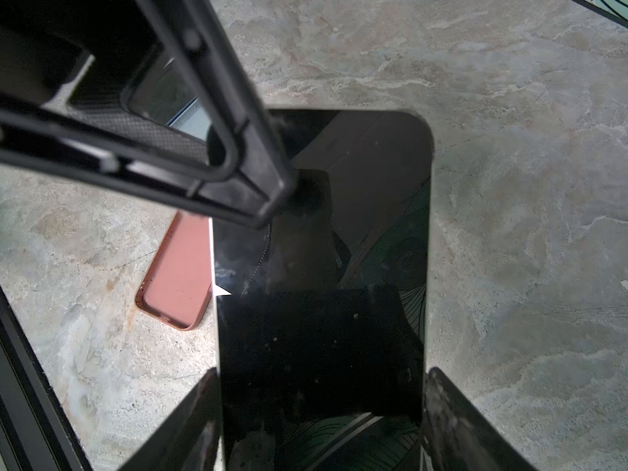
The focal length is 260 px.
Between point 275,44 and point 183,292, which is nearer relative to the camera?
point 183,292

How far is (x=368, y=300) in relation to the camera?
0.284ft

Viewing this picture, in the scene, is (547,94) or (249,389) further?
(547,94)

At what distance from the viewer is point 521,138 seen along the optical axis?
276 millimetres

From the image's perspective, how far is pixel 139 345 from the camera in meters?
0.276

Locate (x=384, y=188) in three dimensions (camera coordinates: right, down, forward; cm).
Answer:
(2.2, -1.4, 8.2)

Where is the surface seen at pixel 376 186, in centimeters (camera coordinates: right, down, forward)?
(2.0, -1.4, 8.1)

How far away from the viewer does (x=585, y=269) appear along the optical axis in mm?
237

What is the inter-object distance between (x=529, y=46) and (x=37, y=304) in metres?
0.627

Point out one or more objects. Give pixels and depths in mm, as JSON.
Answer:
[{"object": "pink case", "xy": [179, 277], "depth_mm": 287}, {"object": "phone", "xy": [322, 265], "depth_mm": 85}]

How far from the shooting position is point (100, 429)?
26.1 cm

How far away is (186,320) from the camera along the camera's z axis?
27.5 cm

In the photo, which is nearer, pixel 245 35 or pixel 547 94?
pixel 547 94

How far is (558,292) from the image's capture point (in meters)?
0.236

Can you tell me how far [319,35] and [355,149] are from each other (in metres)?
0.349

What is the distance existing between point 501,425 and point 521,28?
1.339 ft

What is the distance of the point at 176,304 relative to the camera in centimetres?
28.0

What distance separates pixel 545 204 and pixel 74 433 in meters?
0.503
